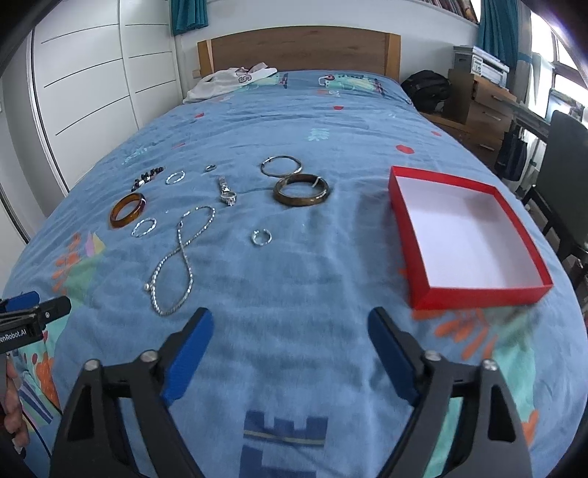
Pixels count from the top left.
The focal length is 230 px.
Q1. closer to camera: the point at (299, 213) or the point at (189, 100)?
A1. Looking at the point at (299, 213) and the point at (189, 100), what sits nearer the lens is the point at (299, 213).

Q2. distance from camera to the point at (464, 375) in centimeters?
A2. The z-distance from the camera to the point at (464, 375) is 5.0 cm.

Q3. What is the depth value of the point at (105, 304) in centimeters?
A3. The distance from the camera to the point at (105, 304) is 19.3 cm.

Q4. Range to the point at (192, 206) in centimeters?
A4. By my estimate, the point at (192, 206) is 29.8 cm from the camera.

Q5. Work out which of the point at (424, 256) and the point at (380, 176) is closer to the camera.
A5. Between the point at (424, 256) and the point at (380, 176), the lens is nearest to the point at (424, 256).

